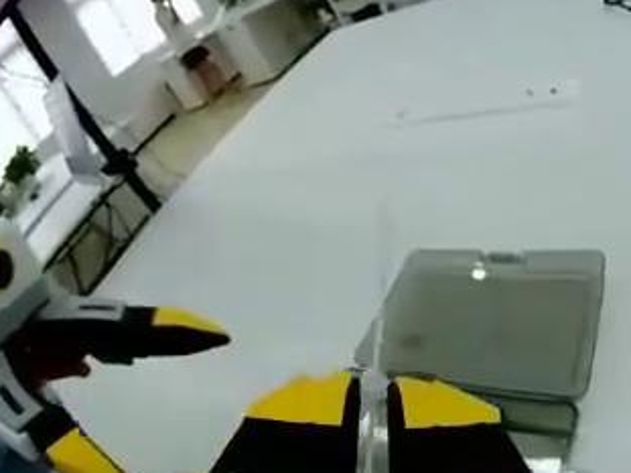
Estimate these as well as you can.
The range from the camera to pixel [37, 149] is 3.98 metres.
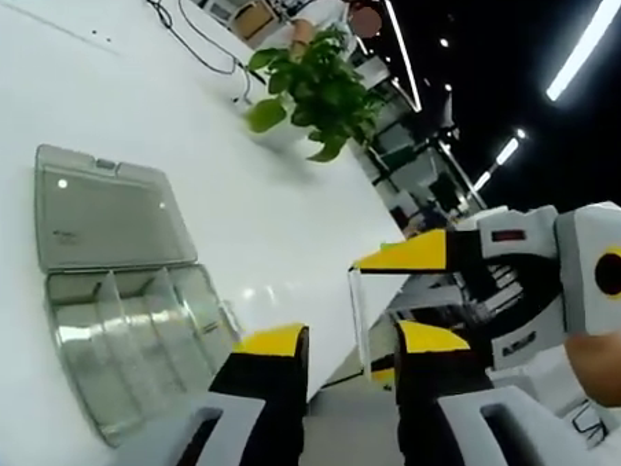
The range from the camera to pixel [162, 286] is 0.25 metres.
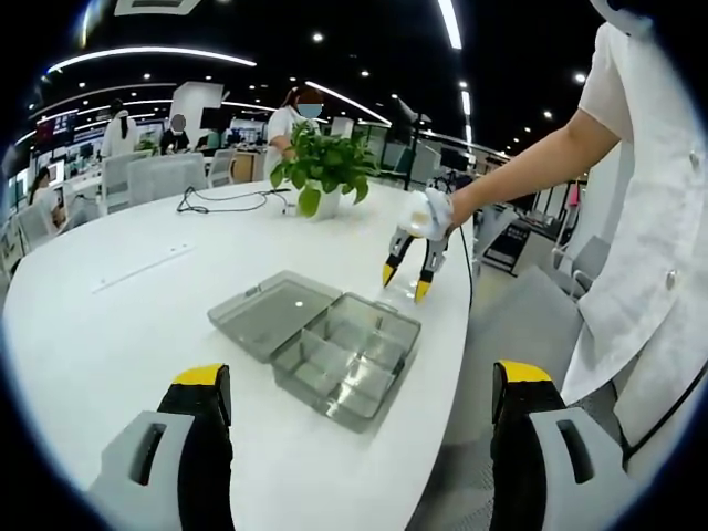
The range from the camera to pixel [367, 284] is 0.45 metres.
